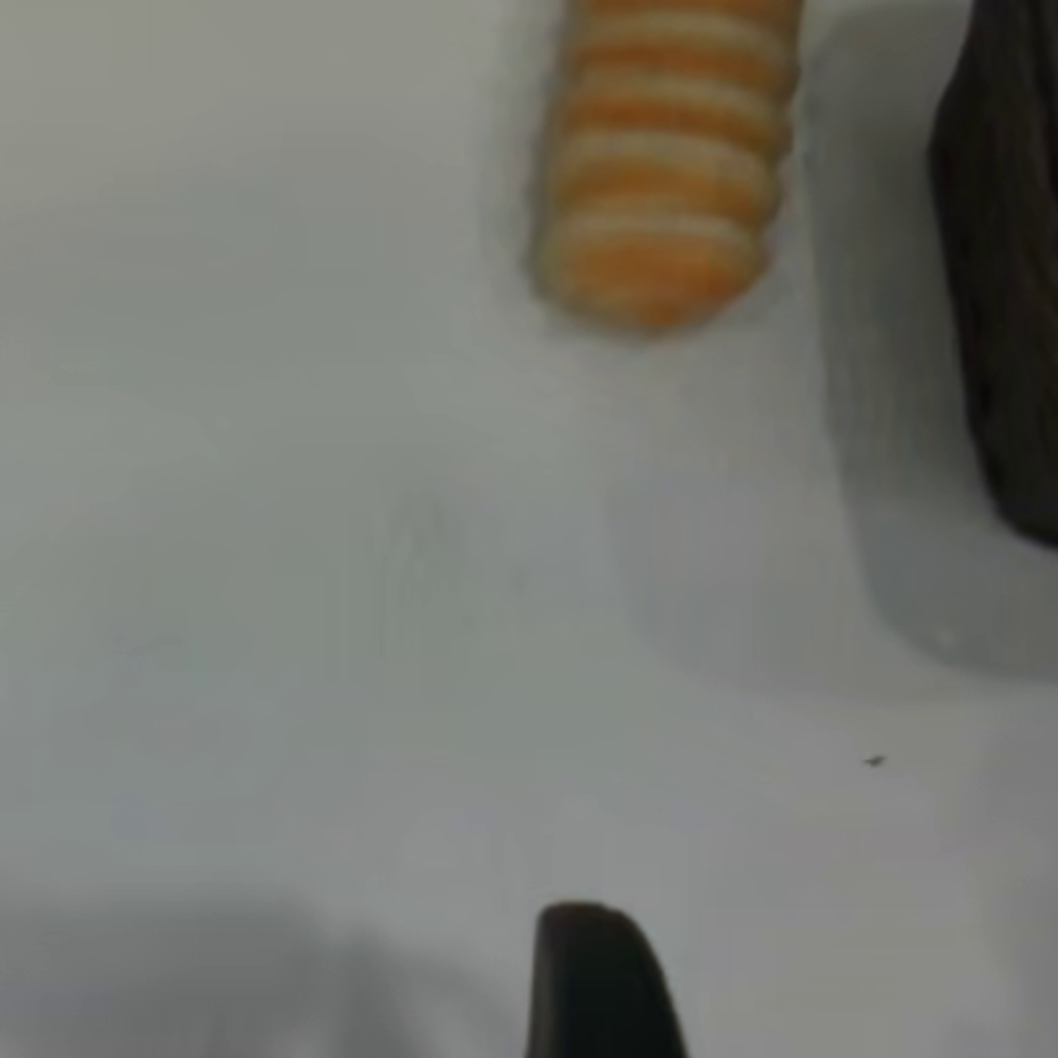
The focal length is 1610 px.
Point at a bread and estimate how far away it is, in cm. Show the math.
Pixel: (668, 162)
Edges: (545, 150), (776, 171)
Apparent size = √((776 - 545)² + (171 - 150)²) = 232 px
Physical size ≈ 6.0 cm
Depth = focal length · physical size / apparent size = 1610 · 6.0 / 232 = 41.6 cm
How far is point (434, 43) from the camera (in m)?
0.467
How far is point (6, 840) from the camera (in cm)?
42.6
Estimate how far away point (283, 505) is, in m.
0.443
